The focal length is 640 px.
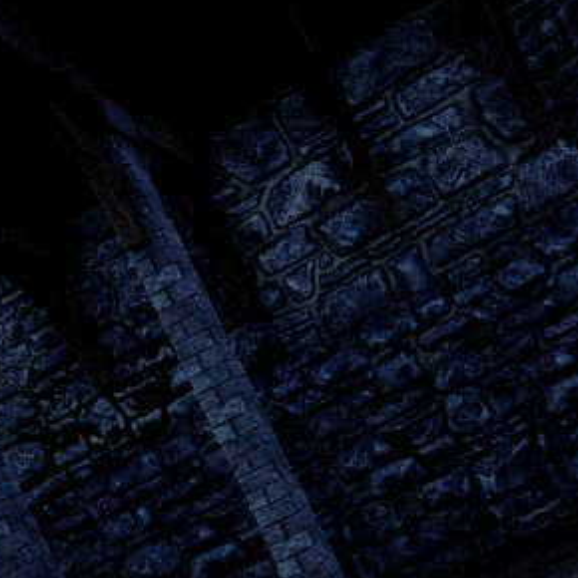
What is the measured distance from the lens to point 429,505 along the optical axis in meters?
6.61

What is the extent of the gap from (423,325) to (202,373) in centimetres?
279

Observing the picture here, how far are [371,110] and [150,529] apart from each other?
5.63m

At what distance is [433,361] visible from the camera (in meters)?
6.86

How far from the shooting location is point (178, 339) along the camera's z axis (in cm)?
548

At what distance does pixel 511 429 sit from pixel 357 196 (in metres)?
3.24

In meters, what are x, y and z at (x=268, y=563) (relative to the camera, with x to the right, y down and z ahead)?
(-0.24, 3.20, 7.15)

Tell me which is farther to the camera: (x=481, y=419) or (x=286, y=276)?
(x=286, y=276)

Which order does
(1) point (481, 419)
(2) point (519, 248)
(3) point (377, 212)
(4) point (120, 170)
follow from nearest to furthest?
(4) point (120, 170) < (1) point (481, 419) < (2) point (519, 248) < (3) point (377, 212)

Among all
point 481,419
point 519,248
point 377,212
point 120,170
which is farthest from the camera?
point 377,212

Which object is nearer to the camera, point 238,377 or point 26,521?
point 238,377

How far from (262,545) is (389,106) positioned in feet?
17.5

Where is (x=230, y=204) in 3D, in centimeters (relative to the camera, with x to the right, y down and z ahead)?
(-65, -97, 817)

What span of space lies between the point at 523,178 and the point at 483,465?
326cm

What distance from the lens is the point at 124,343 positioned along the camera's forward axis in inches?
335

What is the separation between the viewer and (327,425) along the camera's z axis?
279 inches

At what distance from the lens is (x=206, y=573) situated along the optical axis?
7.34 m

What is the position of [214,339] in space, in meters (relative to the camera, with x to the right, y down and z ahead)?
(-0.59, 0.45, 5.43)

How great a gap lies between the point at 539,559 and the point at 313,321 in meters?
3.68

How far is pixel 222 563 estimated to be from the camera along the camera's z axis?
7306mm

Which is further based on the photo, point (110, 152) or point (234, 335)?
point (234, 335)

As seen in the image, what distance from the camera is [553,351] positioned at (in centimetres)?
647

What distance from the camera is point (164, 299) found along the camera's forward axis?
5555 millimetres
